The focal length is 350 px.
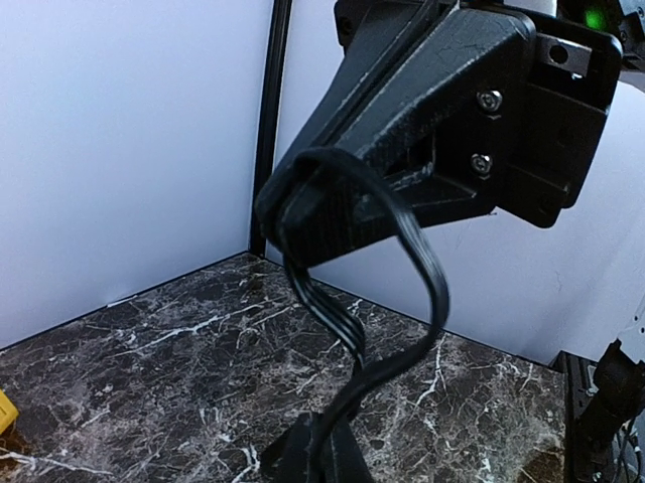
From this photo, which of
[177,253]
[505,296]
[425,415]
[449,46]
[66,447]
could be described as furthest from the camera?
[177,253]

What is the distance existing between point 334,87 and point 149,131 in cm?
55.5

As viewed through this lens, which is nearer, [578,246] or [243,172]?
[578,246]

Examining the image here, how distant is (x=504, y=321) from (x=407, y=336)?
20.9cm

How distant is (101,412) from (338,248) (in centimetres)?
39.8

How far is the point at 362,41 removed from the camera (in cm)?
8.2

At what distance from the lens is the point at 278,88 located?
0.726 meters

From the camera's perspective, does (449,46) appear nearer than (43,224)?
Yes

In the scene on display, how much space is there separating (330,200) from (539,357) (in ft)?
2.277

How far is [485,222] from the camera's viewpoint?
1.850 ft

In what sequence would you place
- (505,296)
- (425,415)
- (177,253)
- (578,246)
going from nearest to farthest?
(425,415) → (578,246) → (505,296) → (177,253)

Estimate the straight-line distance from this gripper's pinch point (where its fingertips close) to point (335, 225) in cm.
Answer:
6.0

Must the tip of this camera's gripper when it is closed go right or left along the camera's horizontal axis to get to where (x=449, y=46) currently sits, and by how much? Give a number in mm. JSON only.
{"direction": "right", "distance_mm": 30}

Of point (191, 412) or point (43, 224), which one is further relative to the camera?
point (43, 224)

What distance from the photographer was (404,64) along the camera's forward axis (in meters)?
0.072

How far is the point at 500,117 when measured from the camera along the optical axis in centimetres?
8.0

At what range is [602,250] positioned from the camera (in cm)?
45.3

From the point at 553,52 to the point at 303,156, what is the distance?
0.081 meters

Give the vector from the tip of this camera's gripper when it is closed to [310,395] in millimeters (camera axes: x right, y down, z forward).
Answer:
(-6, 138, 314)

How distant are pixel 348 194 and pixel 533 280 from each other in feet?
2.002

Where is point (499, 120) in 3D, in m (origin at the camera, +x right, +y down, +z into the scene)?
(0.050, -0.033, 0.080)

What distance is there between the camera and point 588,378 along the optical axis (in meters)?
0.440

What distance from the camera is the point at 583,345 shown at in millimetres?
500

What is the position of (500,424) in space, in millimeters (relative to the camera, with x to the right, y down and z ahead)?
(246, 240, 369)

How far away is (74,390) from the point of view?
0.332m

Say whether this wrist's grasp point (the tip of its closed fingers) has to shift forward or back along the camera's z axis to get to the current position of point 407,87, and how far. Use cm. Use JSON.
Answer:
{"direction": "back", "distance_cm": 2.4}

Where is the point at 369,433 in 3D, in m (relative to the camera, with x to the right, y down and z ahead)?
(0.064, 0.221, 0.357)
